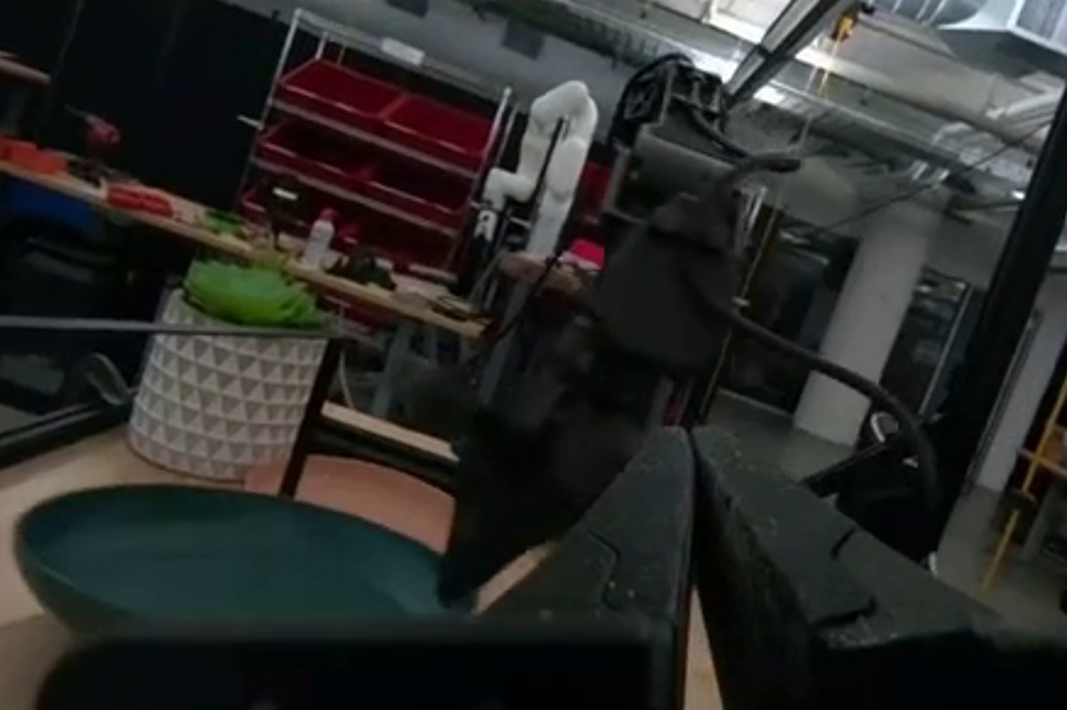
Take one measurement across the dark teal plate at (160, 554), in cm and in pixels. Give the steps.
Real size ≈ 18.3 cm
Edges: (18, 561), (419, 545)
Size in the image = √((419 - 18)² + (561 - 545)²) = 401 px
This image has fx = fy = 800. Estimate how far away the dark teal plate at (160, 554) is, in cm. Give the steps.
Distance from the camera = focal length × real size / size in the image = 800 × 18.3 / 401 = 36.5 cm
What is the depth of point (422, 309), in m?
2.73
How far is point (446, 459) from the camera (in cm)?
83.5
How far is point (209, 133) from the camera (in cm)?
369.8
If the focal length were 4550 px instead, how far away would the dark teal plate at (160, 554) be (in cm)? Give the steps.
Distance from the camera = focal length × real size / size in the image = 4550 × 18.3 / 401 = 207.6 cm
